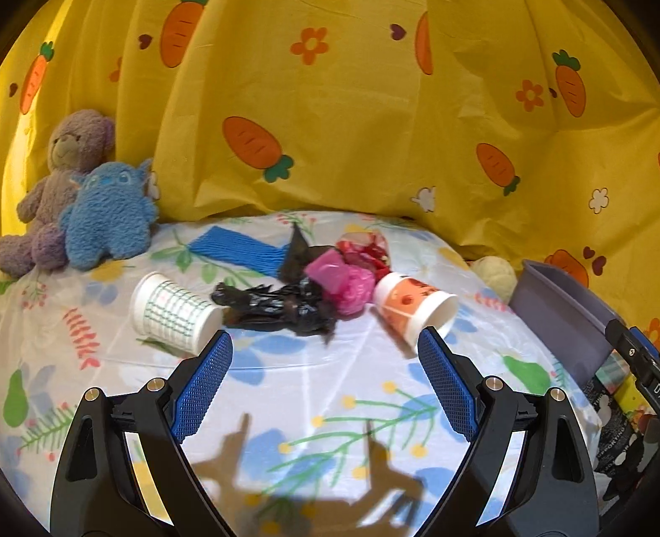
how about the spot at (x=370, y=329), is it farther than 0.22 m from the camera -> Yes.
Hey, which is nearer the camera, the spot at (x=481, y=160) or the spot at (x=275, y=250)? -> spot at (x=275, y=250)
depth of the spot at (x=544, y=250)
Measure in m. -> 0.49
